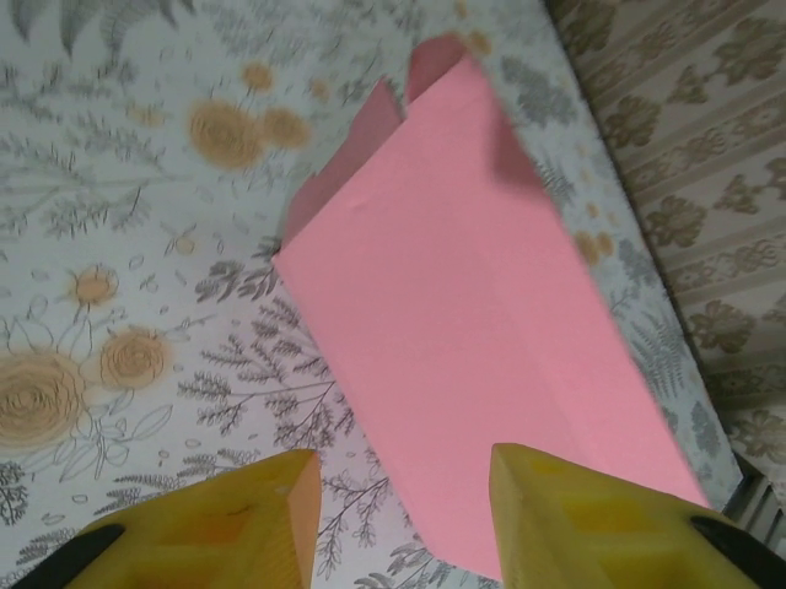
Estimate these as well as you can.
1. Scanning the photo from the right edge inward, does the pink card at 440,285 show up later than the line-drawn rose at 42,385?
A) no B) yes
A
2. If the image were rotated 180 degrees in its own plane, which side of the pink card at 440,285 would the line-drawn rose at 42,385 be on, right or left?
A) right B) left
A
